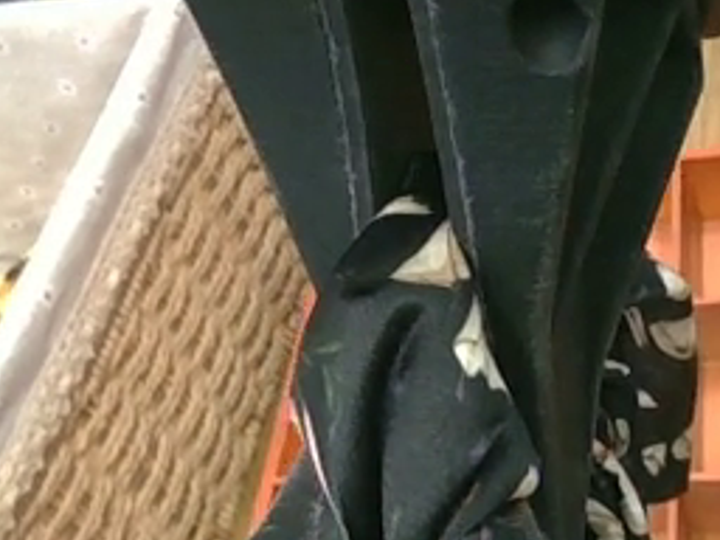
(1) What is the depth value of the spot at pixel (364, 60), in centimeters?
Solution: Close to 12.0 cm.
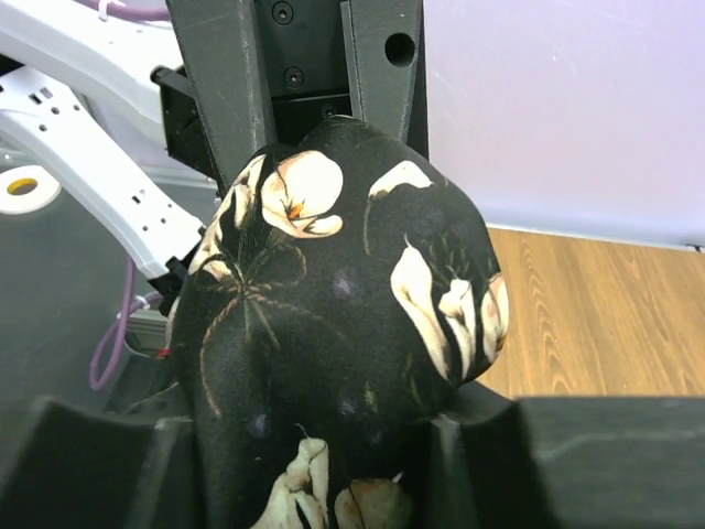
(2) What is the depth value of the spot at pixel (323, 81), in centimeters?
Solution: Close to 13.4 cm.
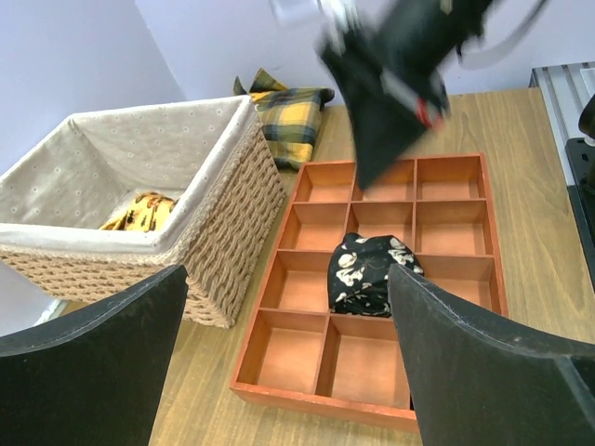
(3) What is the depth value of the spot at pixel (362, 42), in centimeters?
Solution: Close to 23.2 cm.
